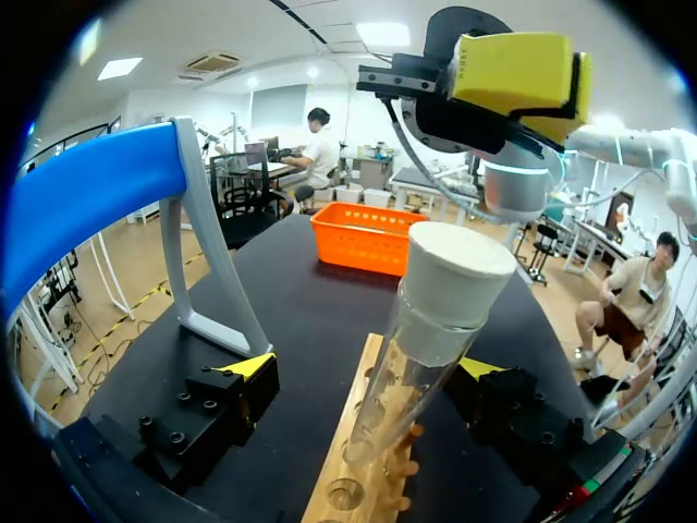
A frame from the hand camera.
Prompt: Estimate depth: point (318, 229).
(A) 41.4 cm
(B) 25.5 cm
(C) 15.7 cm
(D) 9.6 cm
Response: A

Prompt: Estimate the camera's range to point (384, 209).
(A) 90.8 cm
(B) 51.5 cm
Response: B

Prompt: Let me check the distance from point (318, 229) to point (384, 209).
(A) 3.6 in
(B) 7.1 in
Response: B

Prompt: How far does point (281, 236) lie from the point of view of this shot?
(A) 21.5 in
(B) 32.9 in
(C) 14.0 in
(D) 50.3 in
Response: A

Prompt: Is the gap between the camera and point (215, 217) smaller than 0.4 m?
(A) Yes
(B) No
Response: A

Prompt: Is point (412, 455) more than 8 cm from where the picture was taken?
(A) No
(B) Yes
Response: B

